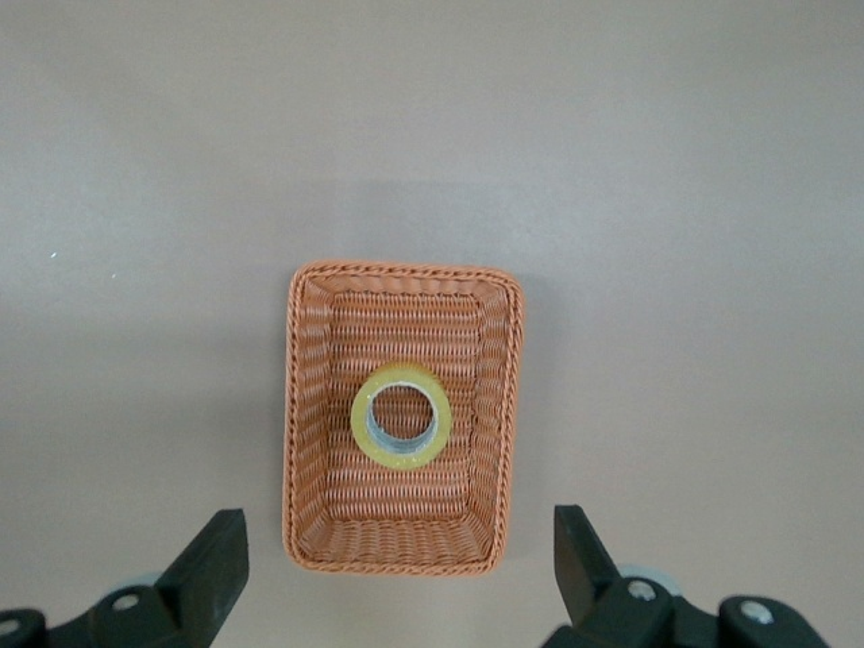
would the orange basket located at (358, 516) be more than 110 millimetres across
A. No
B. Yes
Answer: B
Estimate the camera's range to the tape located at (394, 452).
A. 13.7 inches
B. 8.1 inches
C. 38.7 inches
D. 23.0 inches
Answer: D
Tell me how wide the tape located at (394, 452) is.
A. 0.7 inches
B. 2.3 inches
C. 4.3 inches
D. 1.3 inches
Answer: C
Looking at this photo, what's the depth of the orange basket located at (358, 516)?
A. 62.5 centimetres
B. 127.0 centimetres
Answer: A
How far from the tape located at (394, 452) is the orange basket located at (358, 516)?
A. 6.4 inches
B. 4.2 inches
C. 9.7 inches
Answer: B
